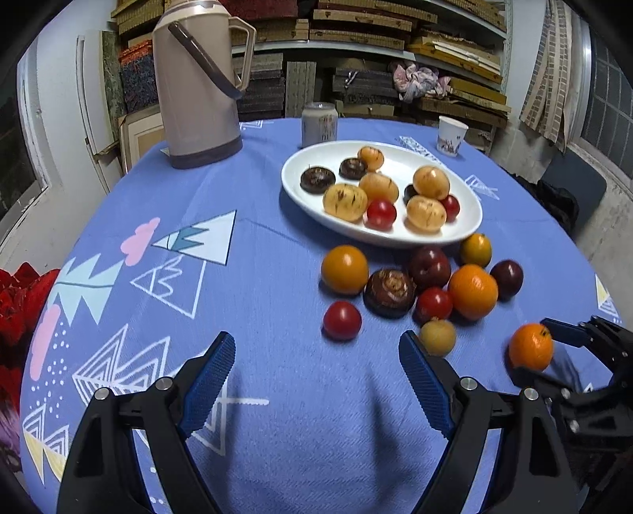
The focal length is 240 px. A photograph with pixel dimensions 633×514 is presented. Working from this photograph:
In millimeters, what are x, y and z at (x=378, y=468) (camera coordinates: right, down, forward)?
(38, 124, 110)

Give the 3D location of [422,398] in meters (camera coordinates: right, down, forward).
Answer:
(0.043, 0.052, 0.082)

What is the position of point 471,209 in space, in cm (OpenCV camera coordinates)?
(19.7, -7.6, 26.0)

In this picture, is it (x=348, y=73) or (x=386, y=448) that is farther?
(x=348, y=73)

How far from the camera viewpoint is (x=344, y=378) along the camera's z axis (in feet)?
0.509

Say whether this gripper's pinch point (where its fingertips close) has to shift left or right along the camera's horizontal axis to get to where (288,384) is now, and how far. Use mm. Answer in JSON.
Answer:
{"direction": "left", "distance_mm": 20}

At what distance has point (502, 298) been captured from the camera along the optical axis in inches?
7.83

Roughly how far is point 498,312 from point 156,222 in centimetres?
41.5

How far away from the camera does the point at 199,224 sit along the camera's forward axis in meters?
0.264

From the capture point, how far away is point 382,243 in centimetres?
21.1

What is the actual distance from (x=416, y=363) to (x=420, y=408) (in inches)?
2.99

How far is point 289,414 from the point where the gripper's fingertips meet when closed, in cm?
6.2

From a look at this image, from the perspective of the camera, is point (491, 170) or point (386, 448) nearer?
point (386, 448)

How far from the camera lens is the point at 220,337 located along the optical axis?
0.106m

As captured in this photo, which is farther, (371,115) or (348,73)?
(371,115)

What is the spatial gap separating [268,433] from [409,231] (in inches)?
9.09

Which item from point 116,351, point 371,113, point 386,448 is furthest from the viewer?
point 371,113

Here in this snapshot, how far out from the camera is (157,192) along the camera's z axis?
0.326 metres

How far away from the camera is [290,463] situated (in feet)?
0.372

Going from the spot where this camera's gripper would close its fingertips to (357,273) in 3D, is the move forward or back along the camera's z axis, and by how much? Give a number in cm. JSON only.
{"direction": "forward", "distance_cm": 5.3}

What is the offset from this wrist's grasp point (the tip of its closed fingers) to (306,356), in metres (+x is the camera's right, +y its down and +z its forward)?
(-0.008, 0.027, 0.035)

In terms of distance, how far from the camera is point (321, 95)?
1358mm

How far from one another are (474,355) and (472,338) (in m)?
0.016

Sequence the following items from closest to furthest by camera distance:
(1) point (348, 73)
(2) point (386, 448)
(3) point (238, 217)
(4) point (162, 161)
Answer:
(2) point (386, 448), (3) point (238, 217), (4) point (162, 161), (1) point (348, 73)

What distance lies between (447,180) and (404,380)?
21.8 cm

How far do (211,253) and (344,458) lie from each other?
21.6 centimetres

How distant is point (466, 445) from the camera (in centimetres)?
4.4
